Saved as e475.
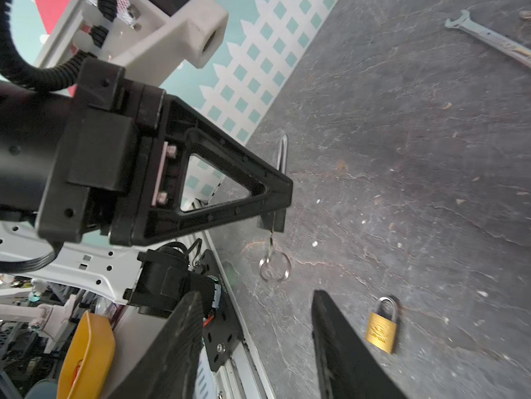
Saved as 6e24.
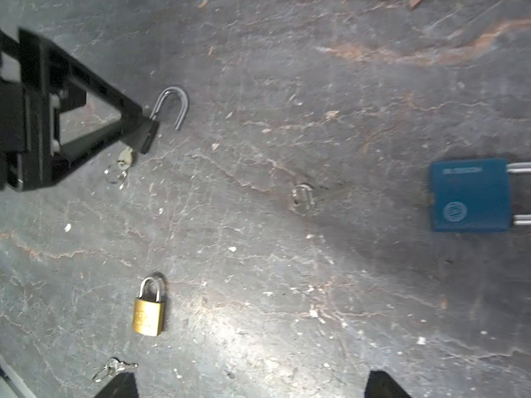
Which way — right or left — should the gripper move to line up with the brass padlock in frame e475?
right
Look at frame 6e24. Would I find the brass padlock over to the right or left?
left
